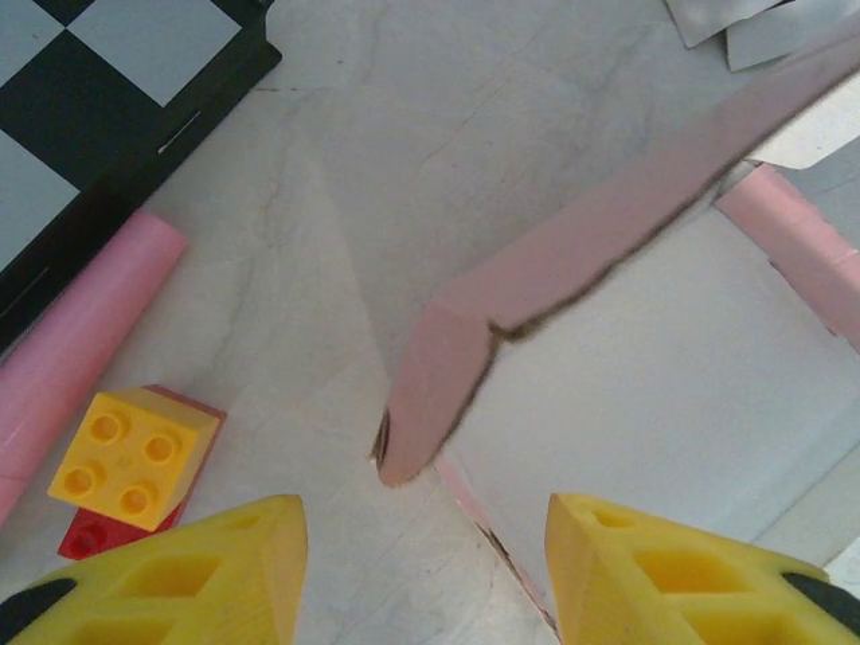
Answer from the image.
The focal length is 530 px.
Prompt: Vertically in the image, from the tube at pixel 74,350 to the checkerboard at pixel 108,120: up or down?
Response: up

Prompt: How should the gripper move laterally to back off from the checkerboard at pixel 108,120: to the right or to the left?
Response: right

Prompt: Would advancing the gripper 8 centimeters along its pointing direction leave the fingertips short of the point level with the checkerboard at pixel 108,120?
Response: yes

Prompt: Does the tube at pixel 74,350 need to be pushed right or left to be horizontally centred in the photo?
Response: right

